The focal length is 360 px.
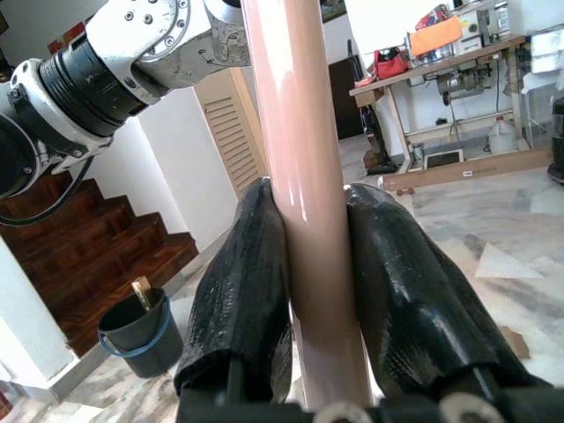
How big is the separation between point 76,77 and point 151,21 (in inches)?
2.34

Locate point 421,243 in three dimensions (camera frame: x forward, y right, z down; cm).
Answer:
(6.5, 2.5, 0.6)

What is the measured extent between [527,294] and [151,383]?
1381 mm

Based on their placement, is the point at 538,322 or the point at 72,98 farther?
the point at 538,322

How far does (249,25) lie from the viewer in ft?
0.267

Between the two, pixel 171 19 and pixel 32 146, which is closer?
pixel 171 19

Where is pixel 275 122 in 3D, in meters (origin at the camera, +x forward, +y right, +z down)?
(0.080, -0.002, -0.020)

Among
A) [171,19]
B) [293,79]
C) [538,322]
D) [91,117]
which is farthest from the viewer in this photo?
[538,322]

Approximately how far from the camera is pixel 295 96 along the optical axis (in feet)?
0.255

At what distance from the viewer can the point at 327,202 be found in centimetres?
7.8

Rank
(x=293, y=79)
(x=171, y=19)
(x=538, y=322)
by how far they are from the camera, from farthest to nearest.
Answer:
(x=538, y=322) → (x=171, y=19) → (x=293, y=79)

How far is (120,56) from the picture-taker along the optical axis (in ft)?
0.670

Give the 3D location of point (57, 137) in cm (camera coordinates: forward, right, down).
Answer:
(22.6, -14.5, -4.6)

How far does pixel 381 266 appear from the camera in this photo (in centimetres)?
6.4

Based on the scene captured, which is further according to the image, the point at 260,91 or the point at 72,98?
the point at 72,98

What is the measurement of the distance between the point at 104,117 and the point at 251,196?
7.45 inches

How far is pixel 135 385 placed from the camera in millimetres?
1413

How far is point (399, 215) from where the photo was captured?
0.071 meters

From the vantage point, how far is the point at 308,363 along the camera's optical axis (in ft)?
0.277

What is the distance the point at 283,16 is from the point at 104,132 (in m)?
0.201

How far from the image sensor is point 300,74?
7.7 centimetres

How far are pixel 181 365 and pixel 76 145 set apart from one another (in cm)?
21.9
